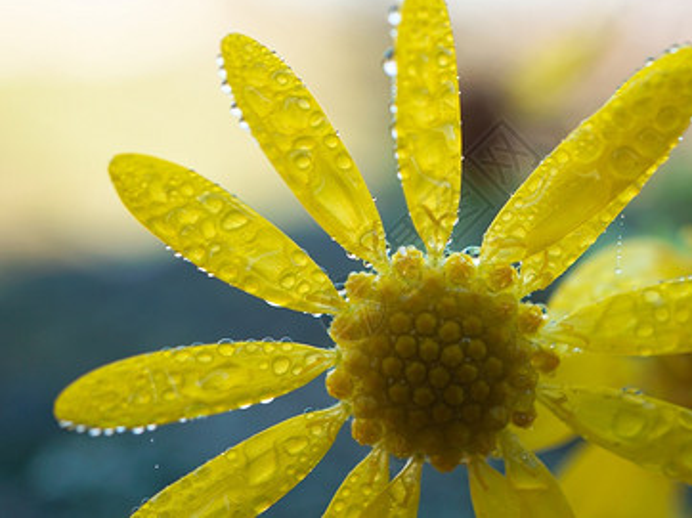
[INFO] measured depth of the flower disc floret at (434, 358): 0.07 m
